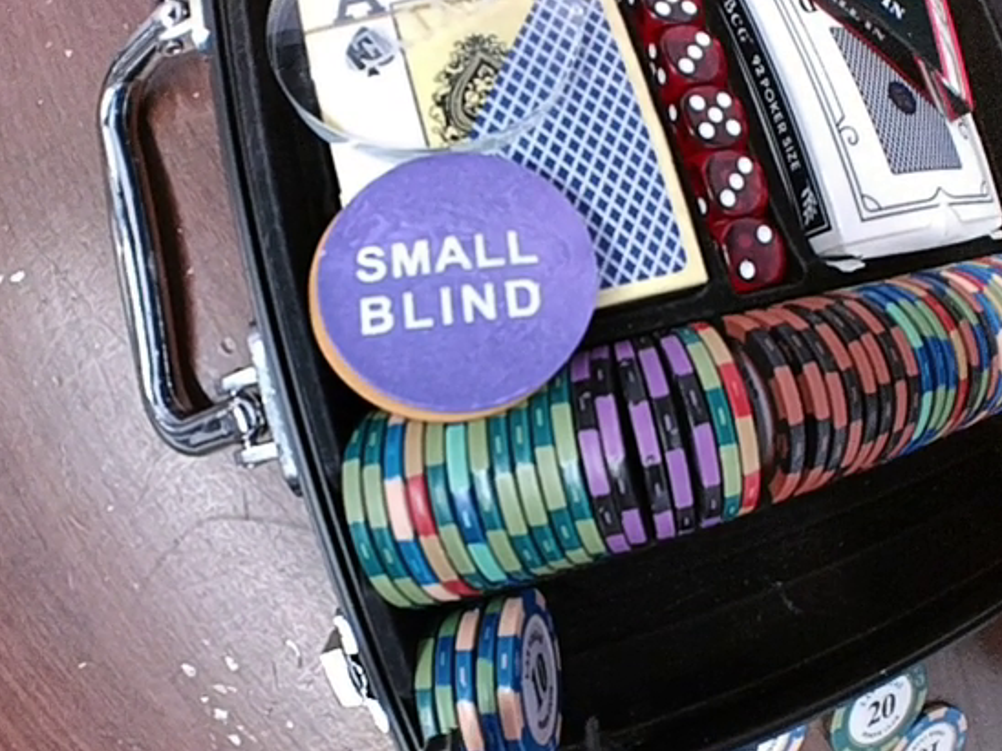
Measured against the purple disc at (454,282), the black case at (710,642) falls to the right in the image.
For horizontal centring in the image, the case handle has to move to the right.
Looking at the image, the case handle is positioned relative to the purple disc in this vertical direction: down.
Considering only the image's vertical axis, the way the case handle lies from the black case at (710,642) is up.
